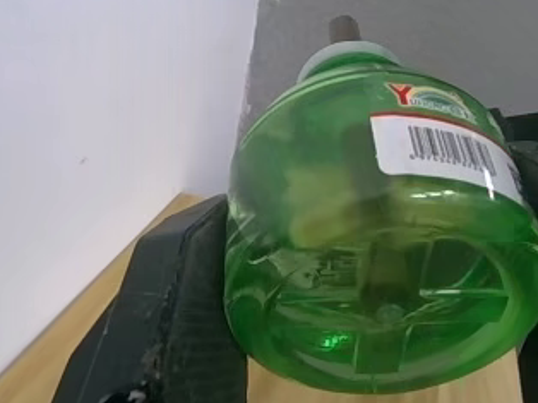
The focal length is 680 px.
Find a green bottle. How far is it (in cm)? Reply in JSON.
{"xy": [388, 258], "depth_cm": 8.0}
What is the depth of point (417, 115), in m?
0.088
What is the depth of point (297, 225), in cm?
7.9
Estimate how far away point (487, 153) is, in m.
0.088
